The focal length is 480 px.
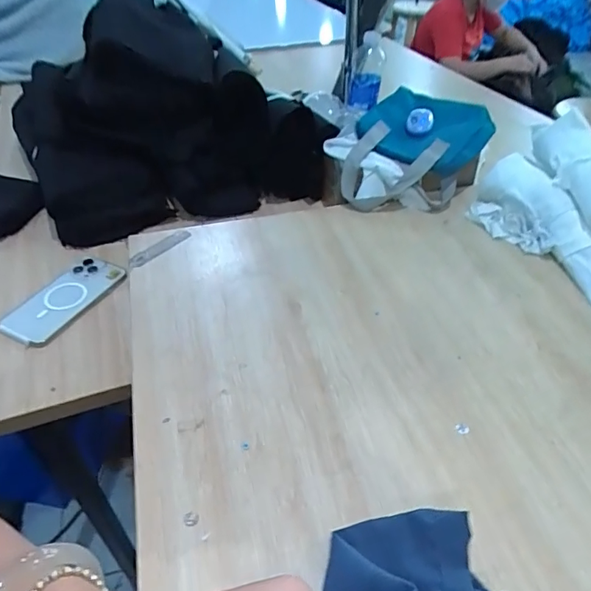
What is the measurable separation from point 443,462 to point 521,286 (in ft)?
0.919

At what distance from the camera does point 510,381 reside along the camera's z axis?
1.628 ft

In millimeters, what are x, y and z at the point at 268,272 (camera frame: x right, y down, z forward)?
(-35, -30, 619)

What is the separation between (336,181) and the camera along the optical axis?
2.527 ft

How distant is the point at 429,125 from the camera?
0.784 m

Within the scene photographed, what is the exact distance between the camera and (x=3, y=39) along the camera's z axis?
1.228 meters

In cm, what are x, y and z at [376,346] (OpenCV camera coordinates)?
(9.0, 5.7, 53.8)

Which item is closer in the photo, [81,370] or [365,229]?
[81,370]

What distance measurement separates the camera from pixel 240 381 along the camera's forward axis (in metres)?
0.501

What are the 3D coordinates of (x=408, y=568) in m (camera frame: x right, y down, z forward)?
(0.081, 0.196, 0.345)

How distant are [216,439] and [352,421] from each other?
13.0 cm

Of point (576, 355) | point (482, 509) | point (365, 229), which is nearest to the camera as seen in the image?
point (482, 509)

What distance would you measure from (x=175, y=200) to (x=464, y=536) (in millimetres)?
645

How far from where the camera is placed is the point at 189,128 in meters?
0.821

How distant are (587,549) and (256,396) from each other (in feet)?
1.001

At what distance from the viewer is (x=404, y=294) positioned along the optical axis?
0.592 meters

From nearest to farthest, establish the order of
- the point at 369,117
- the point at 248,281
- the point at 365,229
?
the point at 248,281, the point at 365,229, the point at 369,117

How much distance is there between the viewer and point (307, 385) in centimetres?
49.2

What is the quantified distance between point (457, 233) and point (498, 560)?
447 mm

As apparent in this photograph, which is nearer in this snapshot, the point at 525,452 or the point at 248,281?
the point at 525,452

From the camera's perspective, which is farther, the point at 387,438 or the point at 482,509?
the point at 387,438

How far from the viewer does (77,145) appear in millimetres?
824

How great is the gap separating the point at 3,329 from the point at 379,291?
0.474 m
